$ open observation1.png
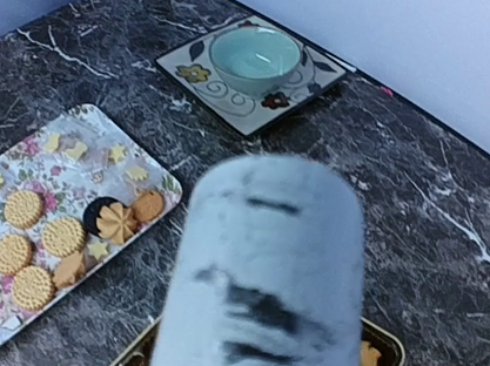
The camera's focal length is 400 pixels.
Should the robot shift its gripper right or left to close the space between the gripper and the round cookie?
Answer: left
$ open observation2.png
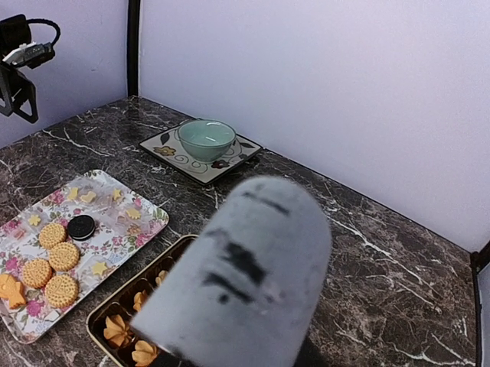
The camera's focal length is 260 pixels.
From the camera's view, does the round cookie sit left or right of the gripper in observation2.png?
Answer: left
